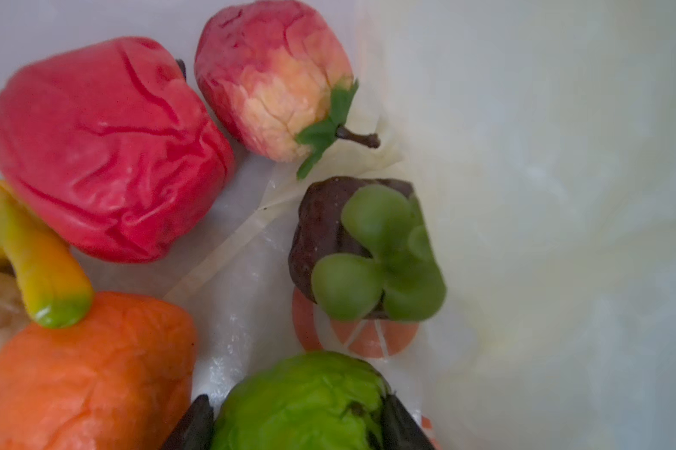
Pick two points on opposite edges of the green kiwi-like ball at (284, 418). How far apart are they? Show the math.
Real span ~ 4.2 cm
Opposite edges: (219, 418), (379, 418)
Span in pixels = 379 - 219 = 160 px
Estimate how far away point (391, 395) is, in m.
0.085
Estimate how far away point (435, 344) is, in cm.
13.7
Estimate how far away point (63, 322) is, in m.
0.082
